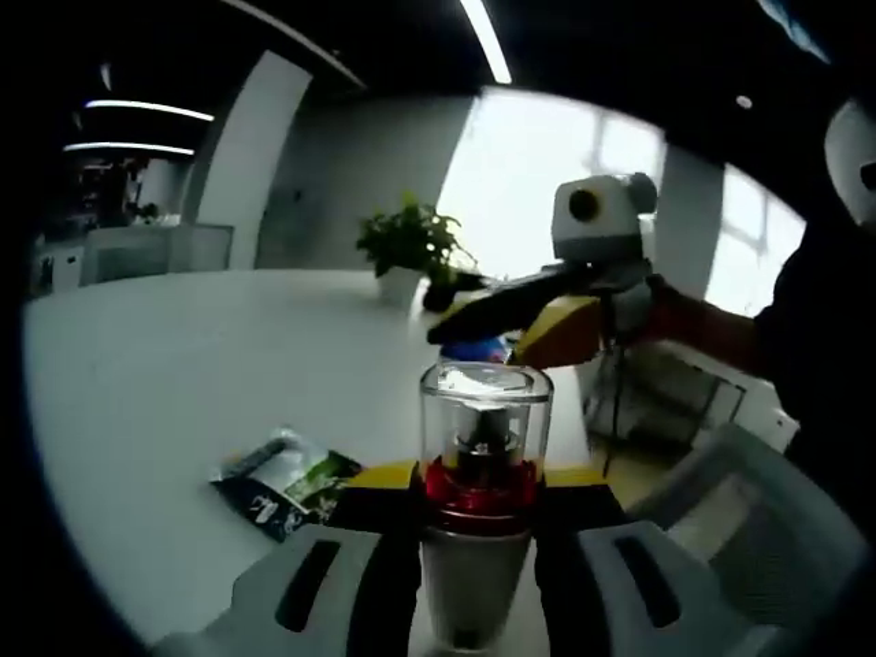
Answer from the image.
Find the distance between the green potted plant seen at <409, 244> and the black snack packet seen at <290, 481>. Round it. 76 centimetres
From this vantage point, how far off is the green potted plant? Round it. 83 centimetres or so.
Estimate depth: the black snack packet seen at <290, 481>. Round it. The depth is 19 centimetres.
